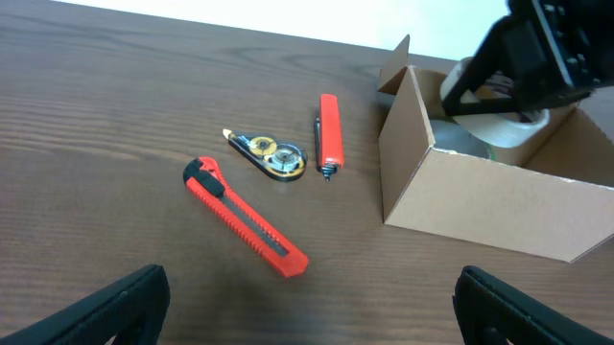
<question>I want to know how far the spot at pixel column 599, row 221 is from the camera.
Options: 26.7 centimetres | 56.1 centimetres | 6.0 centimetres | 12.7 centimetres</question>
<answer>26.7 centimetres</answer>
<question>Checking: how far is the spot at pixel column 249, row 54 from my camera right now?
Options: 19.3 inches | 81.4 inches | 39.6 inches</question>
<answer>19.3 inches</answer>
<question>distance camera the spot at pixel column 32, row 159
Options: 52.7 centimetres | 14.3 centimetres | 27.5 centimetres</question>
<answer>27.5 centimetres</answer>
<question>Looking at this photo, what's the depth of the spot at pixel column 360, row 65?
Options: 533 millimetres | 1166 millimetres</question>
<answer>533 millimetres</answer>
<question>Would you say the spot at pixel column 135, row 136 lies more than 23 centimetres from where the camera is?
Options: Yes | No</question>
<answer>Yes</answer>
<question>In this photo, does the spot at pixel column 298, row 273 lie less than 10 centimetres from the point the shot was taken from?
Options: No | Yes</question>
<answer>No</answer>
